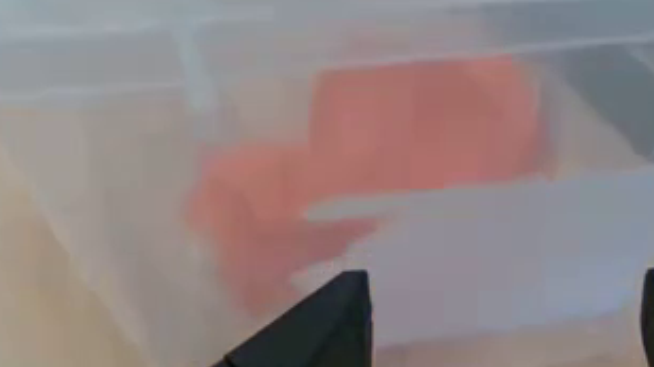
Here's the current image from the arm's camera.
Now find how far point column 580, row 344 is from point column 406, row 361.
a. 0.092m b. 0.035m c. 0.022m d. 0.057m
d
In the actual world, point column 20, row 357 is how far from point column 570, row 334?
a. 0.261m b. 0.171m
b
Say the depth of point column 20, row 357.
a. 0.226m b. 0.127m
a
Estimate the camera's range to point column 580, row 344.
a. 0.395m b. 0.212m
b
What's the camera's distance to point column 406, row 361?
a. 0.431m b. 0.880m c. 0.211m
c
